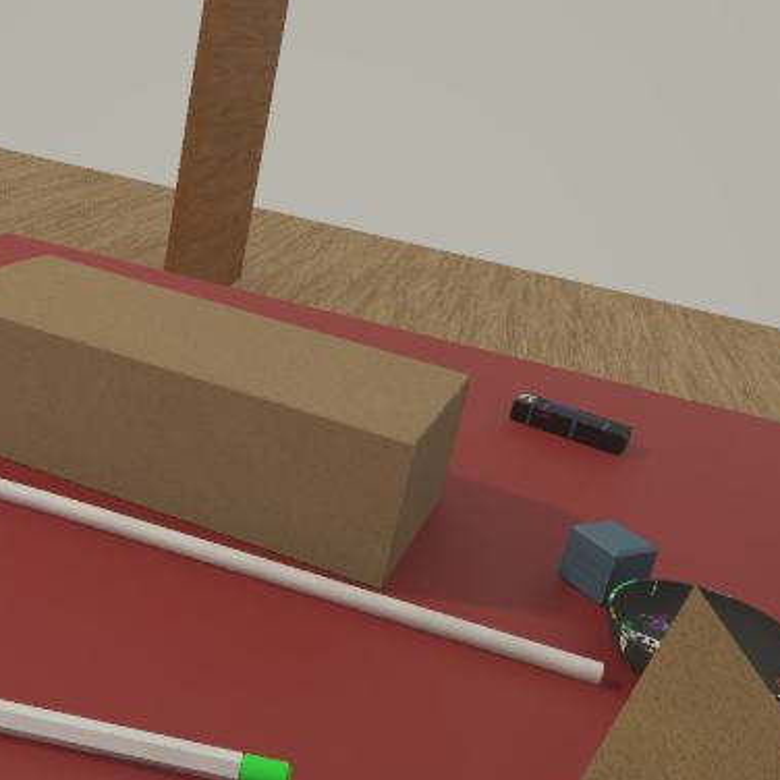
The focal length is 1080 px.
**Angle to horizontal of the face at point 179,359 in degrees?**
Approximately 2 degrees

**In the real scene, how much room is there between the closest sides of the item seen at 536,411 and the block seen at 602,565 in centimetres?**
Approximately 13.6cm

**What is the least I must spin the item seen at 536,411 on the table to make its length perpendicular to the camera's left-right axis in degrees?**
Approximately 71 degrees

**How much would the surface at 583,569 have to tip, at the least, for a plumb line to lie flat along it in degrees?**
Approximately 0 degrees

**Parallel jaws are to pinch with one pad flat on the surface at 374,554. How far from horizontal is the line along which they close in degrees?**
Approximately 0 degrees

